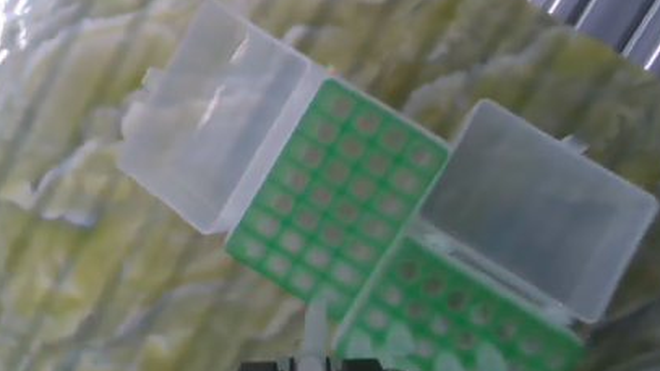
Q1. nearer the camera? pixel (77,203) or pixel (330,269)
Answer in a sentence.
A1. Of pixel (77,203) and pixel (330,269), nearest the camera position is pixel (330,269).

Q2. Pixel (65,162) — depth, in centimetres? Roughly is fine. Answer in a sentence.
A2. The range from the camera to pixel (65,162) is 58cm.

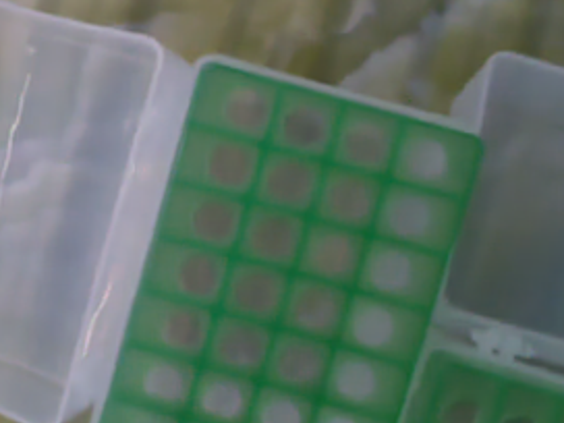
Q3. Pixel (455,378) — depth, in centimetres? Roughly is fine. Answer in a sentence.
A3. The range from the camera to pixel (455,378) is 28cm.

